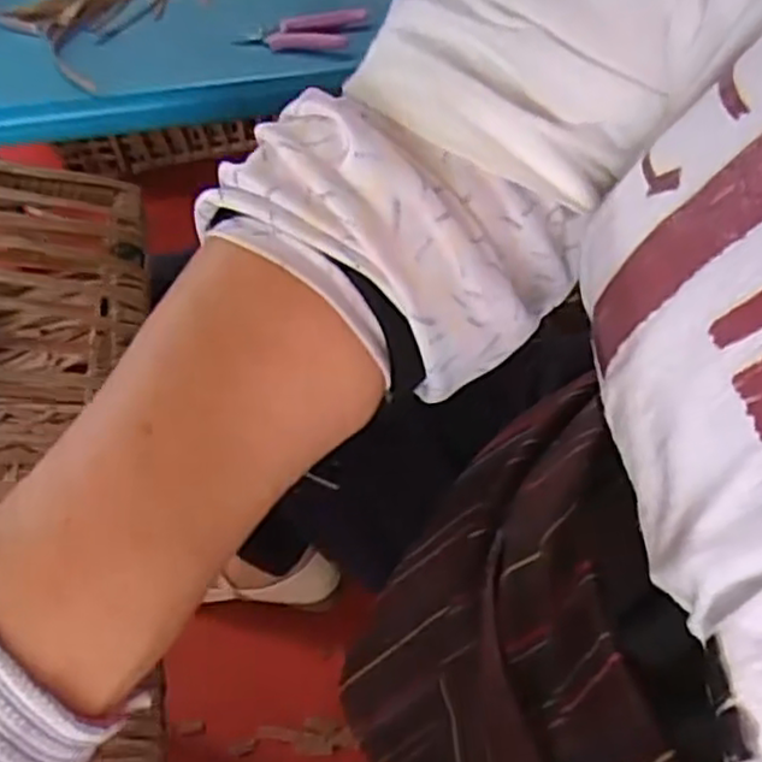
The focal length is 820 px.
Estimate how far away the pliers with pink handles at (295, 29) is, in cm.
87.8
